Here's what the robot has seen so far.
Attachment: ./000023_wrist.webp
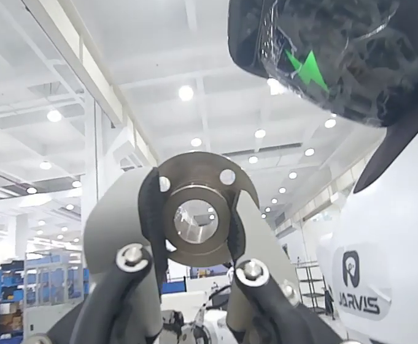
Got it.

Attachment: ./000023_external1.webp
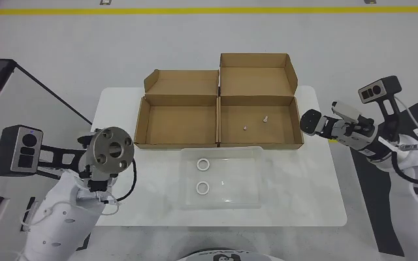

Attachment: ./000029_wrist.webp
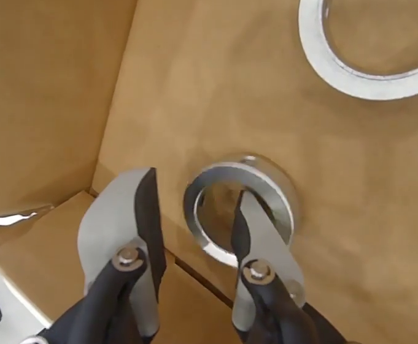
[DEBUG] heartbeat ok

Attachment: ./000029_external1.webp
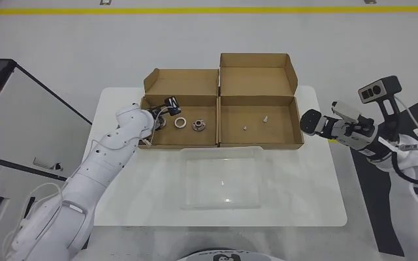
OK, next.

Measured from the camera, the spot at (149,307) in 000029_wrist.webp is 0.08 metres away.
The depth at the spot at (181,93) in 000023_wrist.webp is 5.00 metres.
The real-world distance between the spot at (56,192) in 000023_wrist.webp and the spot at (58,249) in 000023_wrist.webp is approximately 1.35 metres.
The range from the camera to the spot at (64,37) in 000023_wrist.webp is 3.29 metres.
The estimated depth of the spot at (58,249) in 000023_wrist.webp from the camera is 6.57 metres.
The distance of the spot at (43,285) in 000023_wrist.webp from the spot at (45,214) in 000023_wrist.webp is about 1.96 metres.
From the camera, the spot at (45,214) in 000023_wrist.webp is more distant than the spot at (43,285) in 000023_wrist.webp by 1.38 metres.
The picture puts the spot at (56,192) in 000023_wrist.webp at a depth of 6.71 metres.
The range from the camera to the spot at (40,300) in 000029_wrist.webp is 0.13 metres.
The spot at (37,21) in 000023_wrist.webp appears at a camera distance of 3.06 metres.
